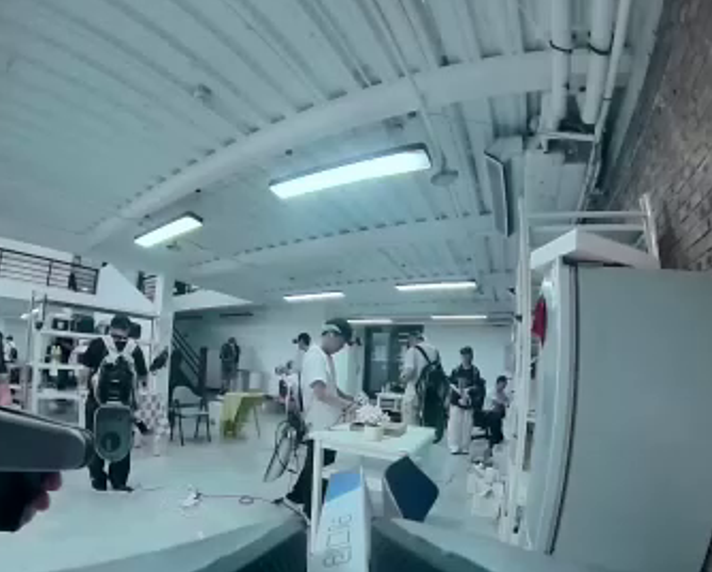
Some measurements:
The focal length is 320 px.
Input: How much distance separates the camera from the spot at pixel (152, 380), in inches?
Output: 153.4 in.
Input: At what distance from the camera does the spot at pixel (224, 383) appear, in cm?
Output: 427.8 cm.
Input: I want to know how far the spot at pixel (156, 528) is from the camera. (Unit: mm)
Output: 1494 mm.
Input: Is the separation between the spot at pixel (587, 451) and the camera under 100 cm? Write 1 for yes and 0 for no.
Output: 1
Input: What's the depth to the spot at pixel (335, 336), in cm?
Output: 215.8 cm.
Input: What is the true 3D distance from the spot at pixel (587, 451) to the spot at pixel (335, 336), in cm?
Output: 167.3 cm.
